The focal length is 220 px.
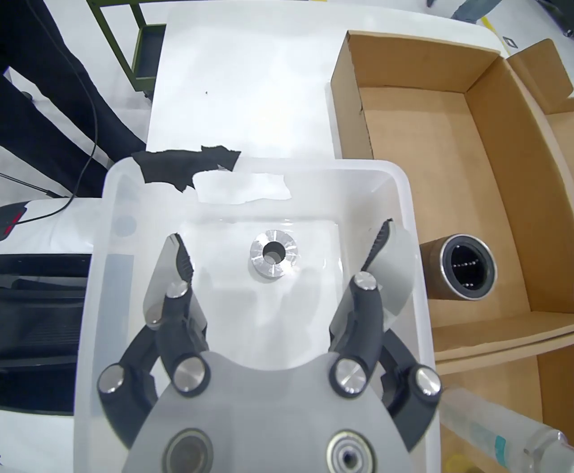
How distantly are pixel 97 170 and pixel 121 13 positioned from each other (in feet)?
3.713

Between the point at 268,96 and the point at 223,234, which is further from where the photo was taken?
the point at 268,96

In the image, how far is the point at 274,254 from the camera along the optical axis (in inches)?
7.10

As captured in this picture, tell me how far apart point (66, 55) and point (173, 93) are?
1.525 feet

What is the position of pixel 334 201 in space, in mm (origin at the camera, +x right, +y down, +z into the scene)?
(51, -25, 193)

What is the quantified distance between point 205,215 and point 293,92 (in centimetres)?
20.0

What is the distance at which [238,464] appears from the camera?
42 mm

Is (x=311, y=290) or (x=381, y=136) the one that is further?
(x=381, y=136)

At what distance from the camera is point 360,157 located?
0.201m

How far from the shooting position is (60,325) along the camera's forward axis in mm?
450

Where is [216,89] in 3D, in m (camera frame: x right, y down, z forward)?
(-0.079, -0.182, 0.273)

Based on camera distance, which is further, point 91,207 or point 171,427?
point 91,207

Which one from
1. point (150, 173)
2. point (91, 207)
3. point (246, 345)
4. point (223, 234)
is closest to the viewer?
point (150, 173)

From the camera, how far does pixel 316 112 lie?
269mm

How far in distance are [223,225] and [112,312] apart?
0.120m

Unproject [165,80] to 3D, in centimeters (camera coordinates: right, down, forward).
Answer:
(-14.8, -19.7, 27.6)

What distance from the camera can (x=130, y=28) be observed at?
105.5 centimetres

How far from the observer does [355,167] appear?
14.3cm

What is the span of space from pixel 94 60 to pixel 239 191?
1.480 metres

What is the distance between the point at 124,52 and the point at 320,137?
4.412ft

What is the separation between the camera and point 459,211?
0.780 ft

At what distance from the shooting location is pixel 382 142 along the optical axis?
257mm

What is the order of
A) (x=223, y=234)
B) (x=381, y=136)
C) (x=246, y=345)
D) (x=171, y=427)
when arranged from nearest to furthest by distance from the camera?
(x=171, y=427) < (x=246, y=345) < (x=223, y=234) < (x=381, y=136)
